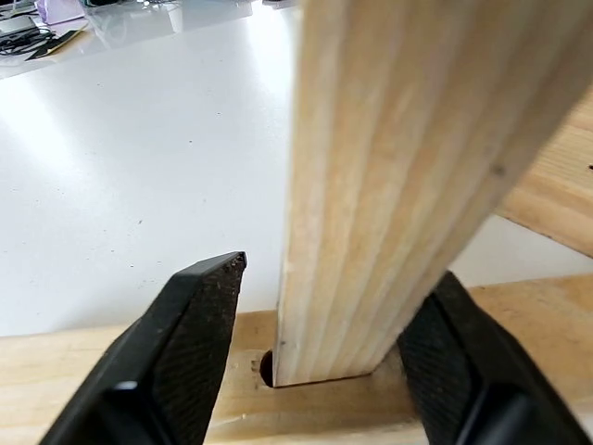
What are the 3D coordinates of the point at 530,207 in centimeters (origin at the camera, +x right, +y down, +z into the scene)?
(9.9, -1.4, 12.3)

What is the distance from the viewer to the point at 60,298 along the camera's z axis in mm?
120

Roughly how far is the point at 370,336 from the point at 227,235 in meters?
0.095

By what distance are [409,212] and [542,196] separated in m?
0.111

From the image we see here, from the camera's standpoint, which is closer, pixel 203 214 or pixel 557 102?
pixel 557 102

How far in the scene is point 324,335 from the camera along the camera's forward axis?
6.5cm

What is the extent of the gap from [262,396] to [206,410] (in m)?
0.018

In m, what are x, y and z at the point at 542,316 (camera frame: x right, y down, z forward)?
(0.075, 0.024, 0.088)

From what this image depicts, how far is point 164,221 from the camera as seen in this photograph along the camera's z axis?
152 millimetres

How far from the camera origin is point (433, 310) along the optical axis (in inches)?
2.50

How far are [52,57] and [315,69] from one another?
639 millimetres

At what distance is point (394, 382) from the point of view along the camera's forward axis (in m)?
0.080

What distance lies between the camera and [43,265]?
134 mm

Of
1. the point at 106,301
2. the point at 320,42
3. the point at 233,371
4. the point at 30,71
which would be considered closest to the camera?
the point at 320,42

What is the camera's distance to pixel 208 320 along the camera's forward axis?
0.070 meters

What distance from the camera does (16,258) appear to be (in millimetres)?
139

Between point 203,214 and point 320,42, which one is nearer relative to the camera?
point 320,42

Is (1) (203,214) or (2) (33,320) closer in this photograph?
(2) (33,320)

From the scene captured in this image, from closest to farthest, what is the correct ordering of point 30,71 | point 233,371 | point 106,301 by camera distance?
point 233,371 < point 106,301 < point 30,71

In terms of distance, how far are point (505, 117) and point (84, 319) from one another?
5.65 inches

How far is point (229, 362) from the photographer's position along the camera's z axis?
0.087 meters

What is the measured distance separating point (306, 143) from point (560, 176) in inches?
5.13

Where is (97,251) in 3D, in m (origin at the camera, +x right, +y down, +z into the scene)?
(-0.102, 0.006, 0.139)
